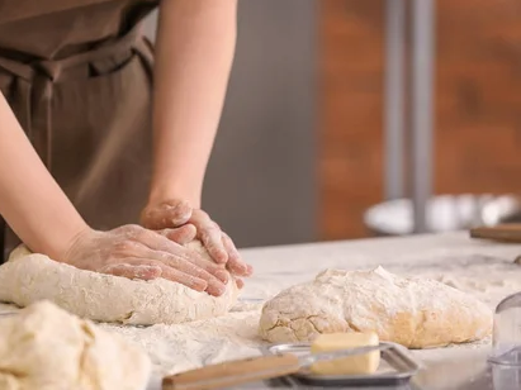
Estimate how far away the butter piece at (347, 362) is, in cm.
167.9
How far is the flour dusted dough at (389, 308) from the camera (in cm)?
185.3
